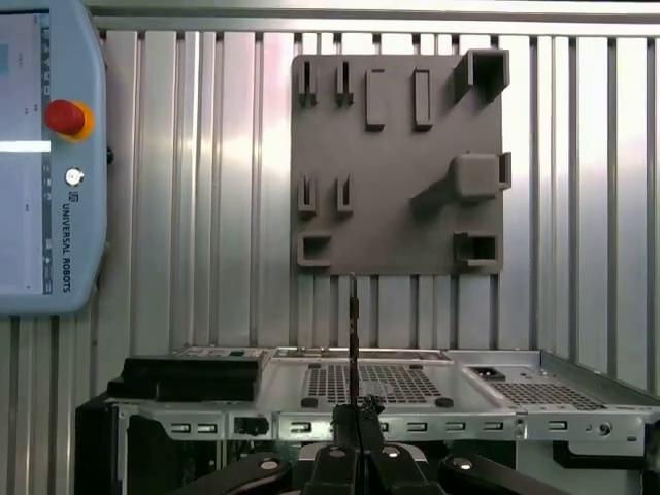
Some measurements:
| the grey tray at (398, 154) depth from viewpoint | 397 mm |
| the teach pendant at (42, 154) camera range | 366 mm |
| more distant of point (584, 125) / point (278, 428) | point (584, 125) |
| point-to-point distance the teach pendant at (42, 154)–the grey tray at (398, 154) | 329 mm |
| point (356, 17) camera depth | 412 mm |
